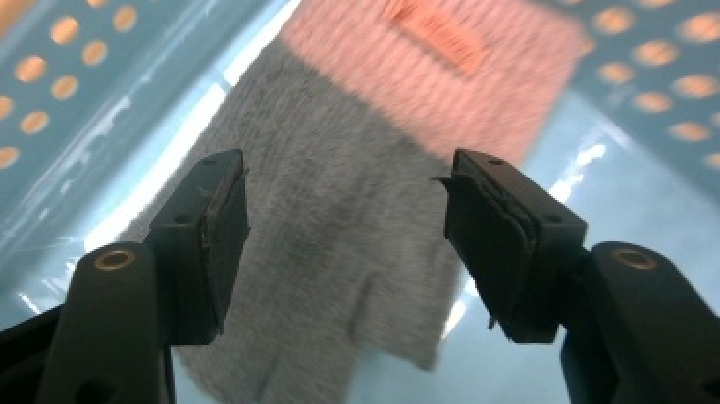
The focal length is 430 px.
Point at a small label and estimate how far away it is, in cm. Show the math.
Location: (424, 22)
Endpoints: (426, 45), (447, 14)
Size in pixels = sqrt((447 - 426)^2 + (45 - 14)^2) = 37 px
Real size ≈ 1.3 cm
Depth = focal length * real size / size in pixels = 430 * 1.3 / 37 = 15.1 cm
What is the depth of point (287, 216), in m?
0.155
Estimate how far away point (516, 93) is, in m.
0.152
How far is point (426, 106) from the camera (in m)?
0.154
